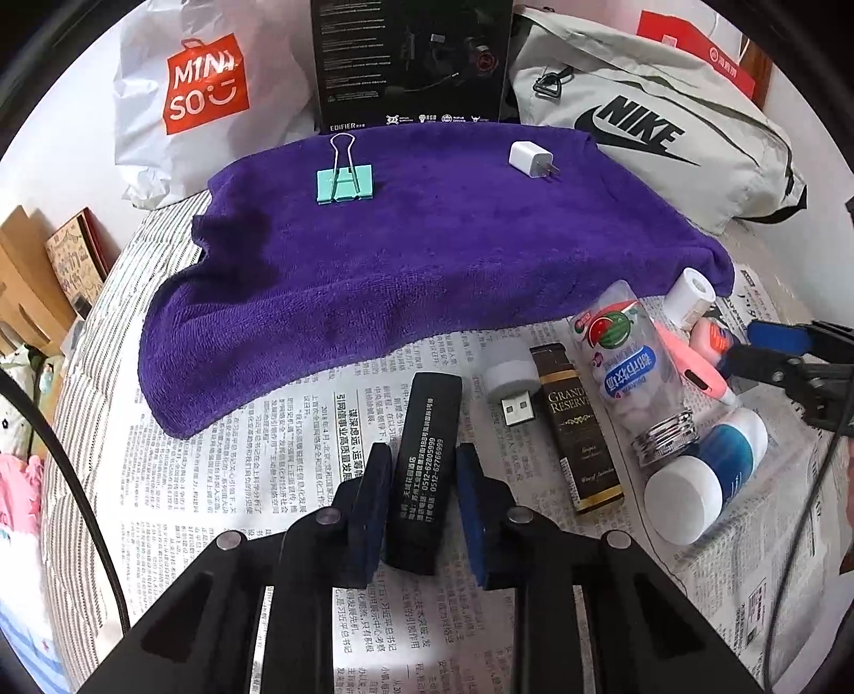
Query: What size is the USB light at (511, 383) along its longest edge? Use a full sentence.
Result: The physical length of the USB light at (511, 383) comes to roughly 36 mm.
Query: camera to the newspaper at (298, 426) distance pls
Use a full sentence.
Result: The z-distance from the camera to the newspaper at (298, 426) is 132 mm.
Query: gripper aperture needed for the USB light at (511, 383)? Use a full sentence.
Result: The real-world width of the USB light at (511, 383) is close to 22 mm.
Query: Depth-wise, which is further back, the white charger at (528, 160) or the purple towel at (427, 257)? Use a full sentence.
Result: Comparing the purple towel at (427, 257) and the white charger at (528, 160), the more distant object is the white charger.
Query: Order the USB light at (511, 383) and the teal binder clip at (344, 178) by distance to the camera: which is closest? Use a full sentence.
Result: When the USB light at (511, 383) and the teal binder clip at (344, 178) are compared by distance to the camera, the closer is the USB light.
